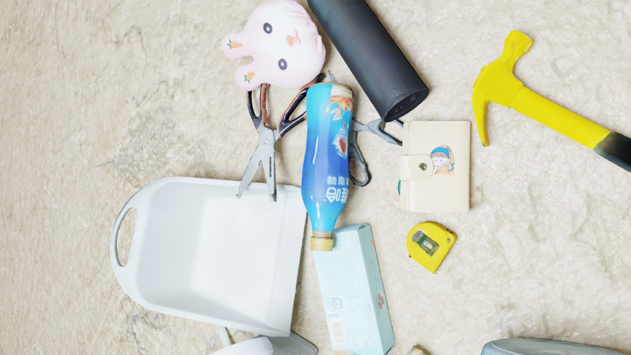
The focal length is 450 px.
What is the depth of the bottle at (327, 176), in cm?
59.9
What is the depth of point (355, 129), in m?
0.628
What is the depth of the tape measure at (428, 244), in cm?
58.1
